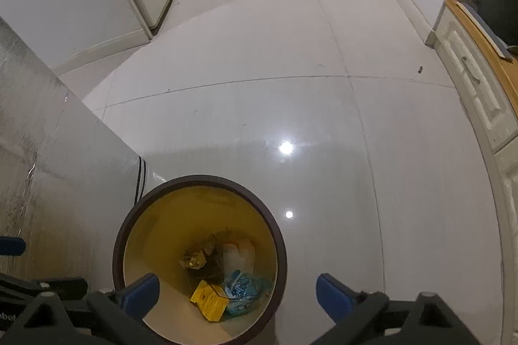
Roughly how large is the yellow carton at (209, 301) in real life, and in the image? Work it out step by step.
True size: about 6.7 cm
Edges: (201, 315), (219, 286)
Size in the image = sqrt((219 - 201)^2 + (315 - 286)^2) = 34 px
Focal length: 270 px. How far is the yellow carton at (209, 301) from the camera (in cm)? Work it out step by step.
Depth = focal length * true size / size in the image = 270 * 6.7 / 34 = 53.2 cm
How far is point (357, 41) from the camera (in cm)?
71.0
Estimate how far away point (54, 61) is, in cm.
83.5
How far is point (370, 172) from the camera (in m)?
0.597
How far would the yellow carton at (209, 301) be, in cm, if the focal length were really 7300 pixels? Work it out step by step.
Depth = focal length * true size / size in the image = 7300 * 6.7 / 34 = 1438.5 cm
